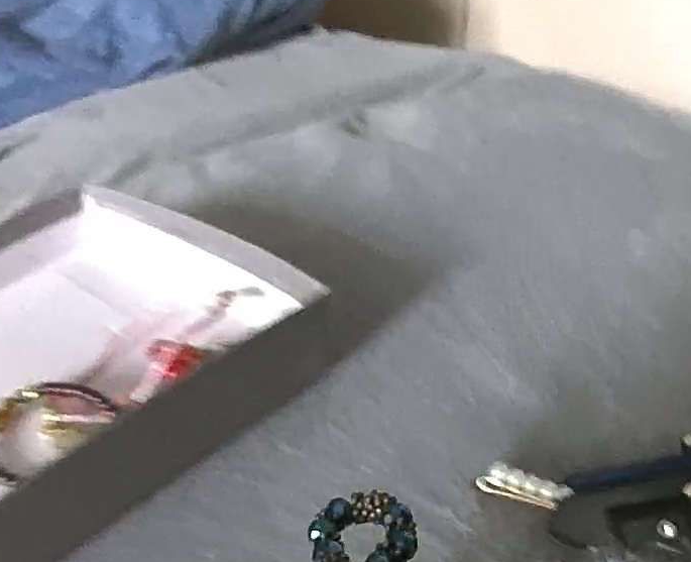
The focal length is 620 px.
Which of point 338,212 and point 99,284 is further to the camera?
point 338,212

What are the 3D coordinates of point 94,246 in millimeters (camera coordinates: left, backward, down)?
(141, -333, -25)

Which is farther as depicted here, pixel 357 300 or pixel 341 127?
pixel 341 127

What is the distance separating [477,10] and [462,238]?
1.32 metres

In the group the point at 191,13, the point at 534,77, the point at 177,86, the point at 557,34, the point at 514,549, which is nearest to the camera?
the point at 514,549

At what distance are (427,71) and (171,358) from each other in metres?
0.63

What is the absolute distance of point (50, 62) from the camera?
32.54 inches

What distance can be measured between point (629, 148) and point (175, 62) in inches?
26.52

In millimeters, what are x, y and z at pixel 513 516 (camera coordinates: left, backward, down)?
(-52, -174, 70)

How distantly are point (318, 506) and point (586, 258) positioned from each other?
0.701ft

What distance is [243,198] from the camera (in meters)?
0.40

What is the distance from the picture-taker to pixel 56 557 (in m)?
0.16

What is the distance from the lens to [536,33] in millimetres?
1343

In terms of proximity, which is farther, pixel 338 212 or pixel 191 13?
pixel 191 13

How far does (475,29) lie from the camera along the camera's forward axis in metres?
1.48

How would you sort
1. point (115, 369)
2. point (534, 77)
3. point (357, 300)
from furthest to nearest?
point (534, 77)
point (357, 300)
point (115, 369)

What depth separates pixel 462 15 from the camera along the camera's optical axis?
1488 mm

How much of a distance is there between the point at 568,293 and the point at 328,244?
4.99 inches

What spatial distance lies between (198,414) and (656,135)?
51.9 cm

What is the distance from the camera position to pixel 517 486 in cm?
18.1

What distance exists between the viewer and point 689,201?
1.326 ft

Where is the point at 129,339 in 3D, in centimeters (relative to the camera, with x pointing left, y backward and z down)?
(9.3, -25.7, 2.2)

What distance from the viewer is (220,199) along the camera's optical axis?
0.40 metres
